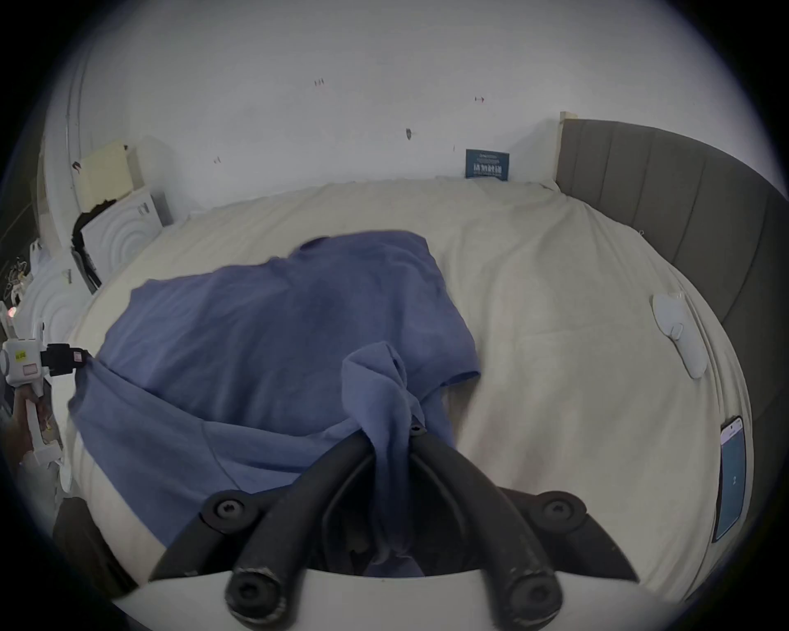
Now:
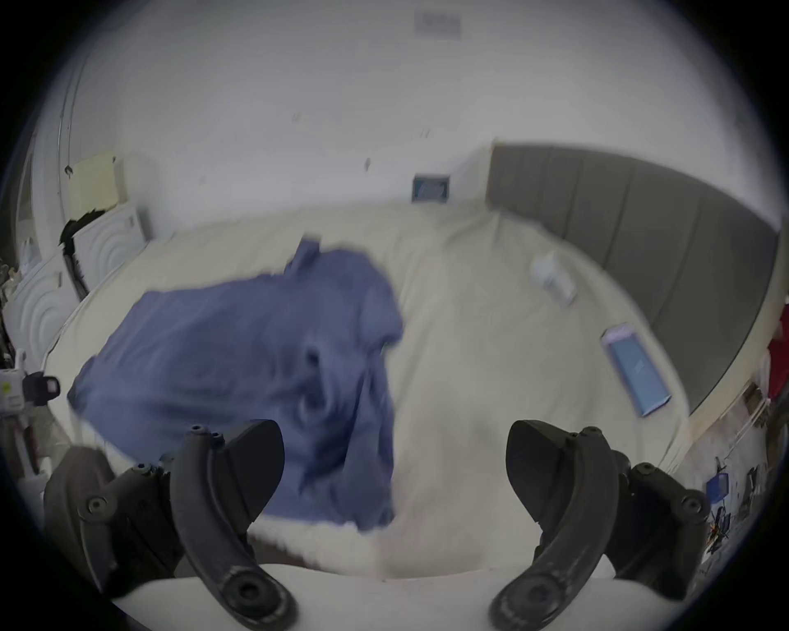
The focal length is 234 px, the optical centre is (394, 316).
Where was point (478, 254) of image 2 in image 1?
[586, 275]
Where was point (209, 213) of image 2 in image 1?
[226, 194]
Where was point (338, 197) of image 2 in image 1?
[373, 173]
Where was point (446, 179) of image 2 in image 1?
[505, 156]
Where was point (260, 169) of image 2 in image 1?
[279, 141]
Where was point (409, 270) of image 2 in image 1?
[490, 306]
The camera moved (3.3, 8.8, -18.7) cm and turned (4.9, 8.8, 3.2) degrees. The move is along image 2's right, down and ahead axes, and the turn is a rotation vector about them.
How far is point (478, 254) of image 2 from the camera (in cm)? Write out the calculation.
Same point in image 1: (586, 275)
Lens distortion: too large to triangulate
Depth ≈ 46.6 cm
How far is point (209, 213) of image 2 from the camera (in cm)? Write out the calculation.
Same point in image 1: (226, 194)
Lens distortion: too large to triangulate
Depth ≈ 102.4 cm
